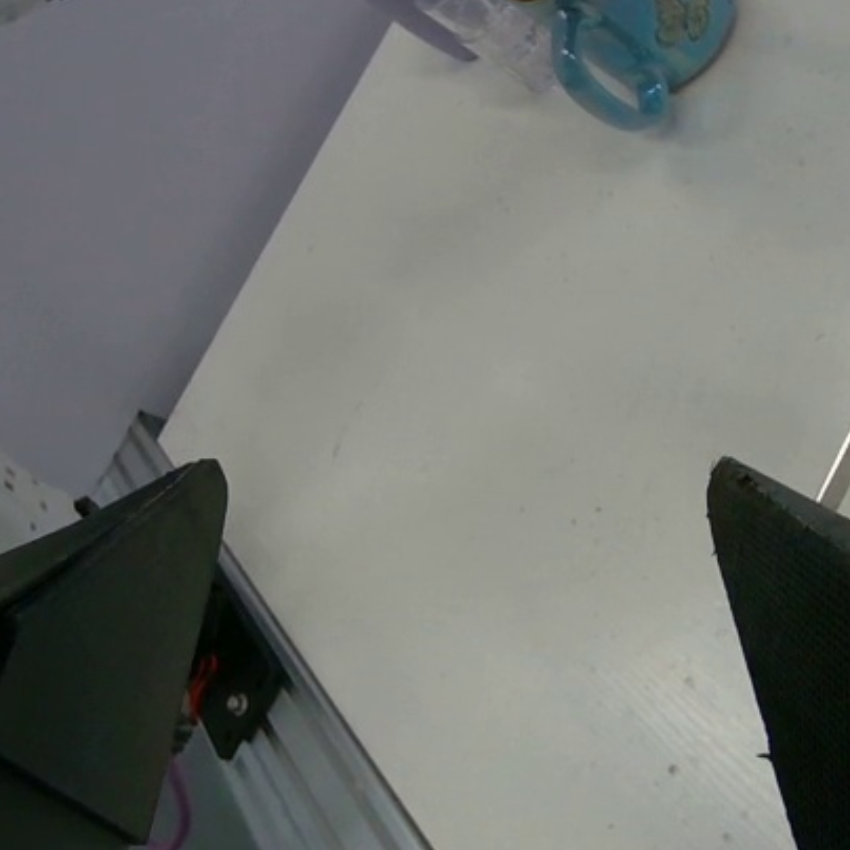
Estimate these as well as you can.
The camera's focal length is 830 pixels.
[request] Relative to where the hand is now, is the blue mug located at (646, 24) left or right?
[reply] right
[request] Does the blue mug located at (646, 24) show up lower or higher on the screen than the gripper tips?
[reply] higher
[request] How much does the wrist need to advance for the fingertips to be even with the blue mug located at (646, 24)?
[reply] about 0.339 metres
